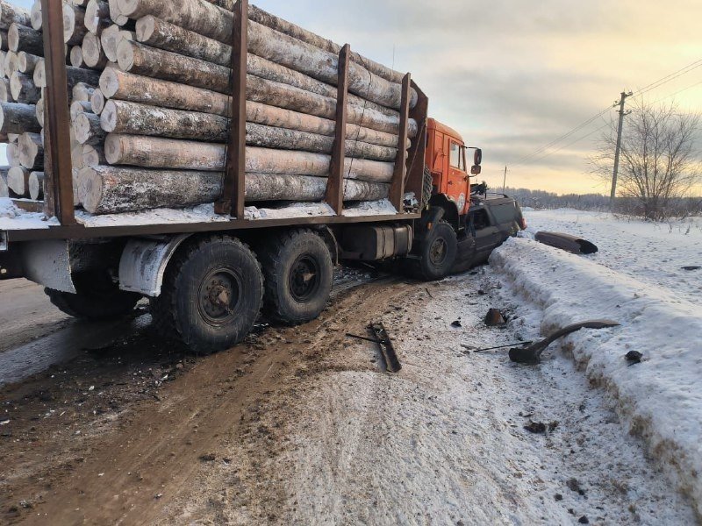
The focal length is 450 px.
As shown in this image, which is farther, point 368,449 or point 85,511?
point 368,449

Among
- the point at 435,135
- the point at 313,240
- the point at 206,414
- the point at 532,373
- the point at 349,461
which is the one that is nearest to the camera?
the point at 349,461

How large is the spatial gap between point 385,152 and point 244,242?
305cm

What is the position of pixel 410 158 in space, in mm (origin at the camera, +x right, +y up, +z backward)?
(1081, 1914, -8156)

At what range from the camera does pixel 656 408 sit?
289 centimetres

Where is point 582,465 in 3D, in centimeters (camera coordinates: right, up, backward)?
(154, -135, -297)

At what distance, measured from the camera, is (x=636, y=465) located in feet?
9.09

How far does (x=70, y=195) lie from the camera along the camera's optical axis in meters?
3.53

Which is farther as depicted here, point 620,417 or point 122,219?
point 122,219

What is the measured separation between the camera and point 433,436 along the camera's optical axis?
333cm

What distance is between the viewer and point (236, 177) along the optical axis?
4.69 meters

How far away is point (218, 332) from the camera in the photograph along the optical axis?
15.5 ft

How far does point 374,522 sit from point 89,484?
5.68 ft

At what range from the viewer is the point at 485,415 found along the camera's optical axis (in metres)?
3.68

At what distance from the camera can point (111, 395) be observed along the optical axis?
12.7 feet

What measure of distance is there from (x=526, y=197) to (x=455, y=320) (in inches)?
2675

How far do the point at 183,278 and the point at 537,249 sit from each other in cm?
688

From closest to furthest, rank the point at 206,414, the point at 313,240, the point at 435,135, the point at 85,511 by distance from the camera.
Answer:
the point at 85,511
the point at 206,414
the point at 313,240
the point at 435,135

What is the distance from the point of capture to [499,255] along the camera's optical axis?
31.4ft

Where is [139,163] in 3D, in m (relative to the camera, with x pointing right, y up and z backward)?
(-1.88, 0.89, -3.99)

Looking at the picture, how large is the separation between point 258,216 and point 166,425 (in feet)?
7.77

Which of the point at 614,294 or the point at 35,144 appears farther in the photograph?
the point at 614,294

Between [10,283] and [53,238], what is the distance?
5.50m
